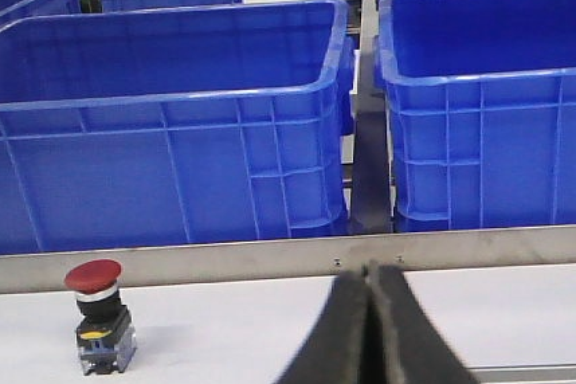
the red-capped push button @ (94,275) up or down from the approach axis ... Down
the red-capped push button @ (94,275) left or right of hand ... Left
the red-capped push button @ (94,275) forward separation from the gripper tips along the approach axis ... 30.8 cm
